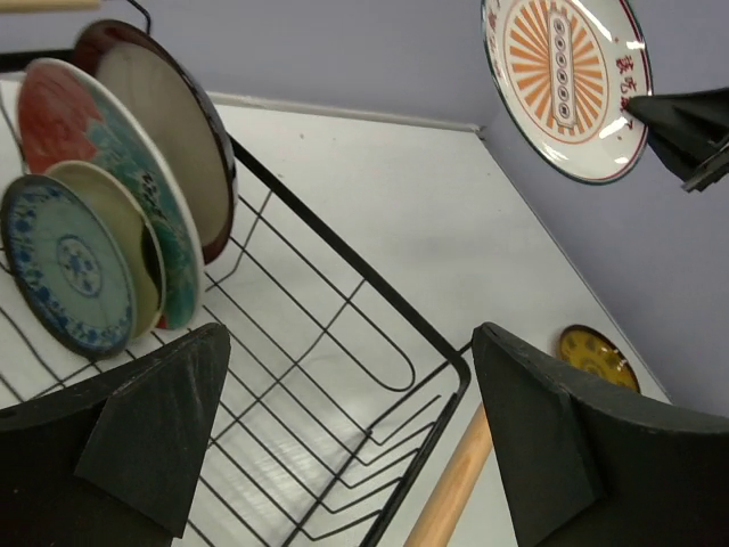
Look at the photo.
farther from camera (the surface at column 82, row 220 vs the surface at column 670, row 327) = The surface at column 670, row 327.
depth of the surface at column 387, row 42 = 725mm.
farther one between the surface at column 534, row 199 and the surface at column 71, row 105 = The surface at column 534, row 199.
the surface at column 128, row 98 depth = 346mm.
lens-to-surface at column 73, row 179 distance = 333mm.
range the surface at column 387, row 42 to the surface at column 71, row 105 = 549mm.
